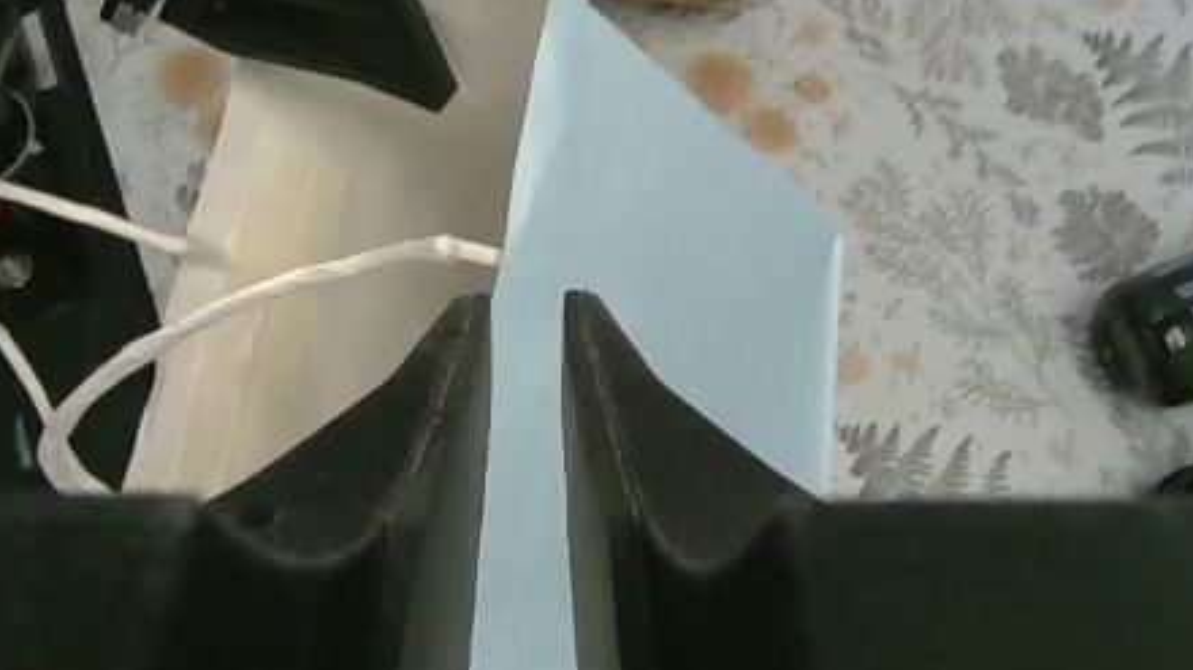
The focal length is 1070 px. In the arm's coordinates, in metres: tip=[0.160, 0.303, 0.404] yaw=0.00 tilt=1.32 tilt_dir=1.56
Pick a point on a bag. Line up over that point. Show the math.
Bag: pixel (568, 155)
Going straight down, the gripper lands at: (508, 581)
Offset right in the image: about 0.012 m
Offset up in the image: about 0.071 m
Image right, in the arm's axes = (cos(yaw), sin(yaw)) = (cos(0.00), sin(0.00)) = (1.000, 0.000)
Image up, in the arm's axes = (-sin(yaw), cos(yaw)) = (0.000, 1.000)
Move = offset right * image right + offset up * image up = 0.012 * (1.000, 0.000) + 0.071 * (0.000, 1.000) = (0.012, 0.071) m
Goal = tip + move = (0.160, 0.303) + (0.012, 0.071) = (0.172, 0.374) m
Distance to move = sqrt(0.012^2 + 0.071^2) = 0.072 m
Lined up already (within 0.02 m)? 0.072 >= 0.02, so no
